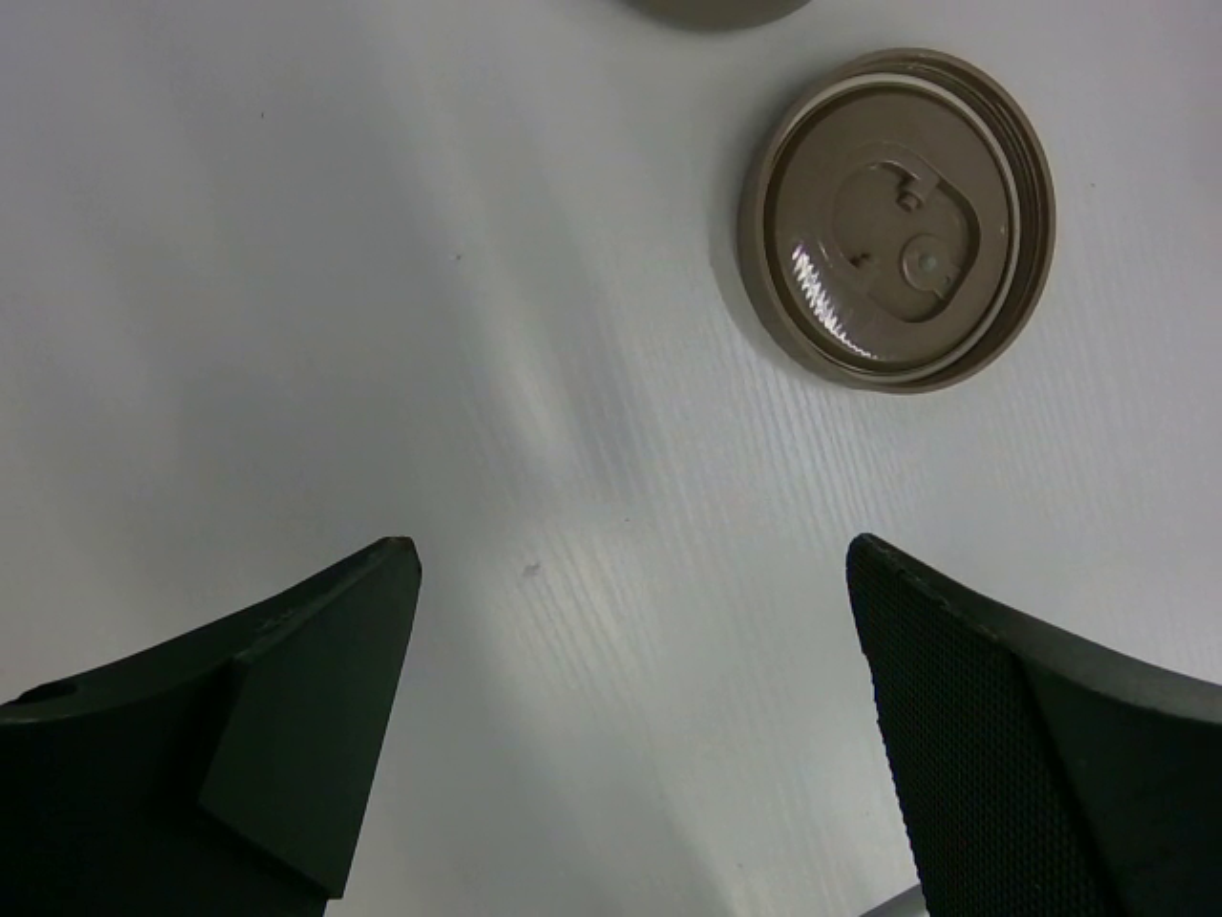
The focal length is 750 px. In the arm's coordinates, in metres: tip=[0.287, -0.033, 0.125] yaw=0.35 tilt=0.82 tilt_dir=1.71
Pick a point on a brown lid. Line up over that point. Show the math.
Brown lid: pixel (898, 228)
Going straight down, the gripper lands at: (562, 492)
Offset right in the image ≈ 0.122 m
Offset up in the image ≈ 0.093 m
Image right, in the arm's axes = (cos(yaw), sin(yaw)) = (cos(0.35), sin(0.35)) = (0.939, 0.343)
Image up, in the arm's axes = (-sin(yaw), cos(yaw)) = (-0.343, 0.939)
Move = offset right × image right + offset up × image up = 0.122 × (0.939, 0.343) + 0.093 × (-0.343, 0.939) = (0.083, 0.129) m
Goal = tip + move = (0.287, -0.033) + (0.083, 0.129) = (0.370, 0.096) m
Distance to move = √(0.083² + 0.129²) = 0.153 m
Lined up before moving (within 0.02 m)? 0.153 ≥ 0.02, so no
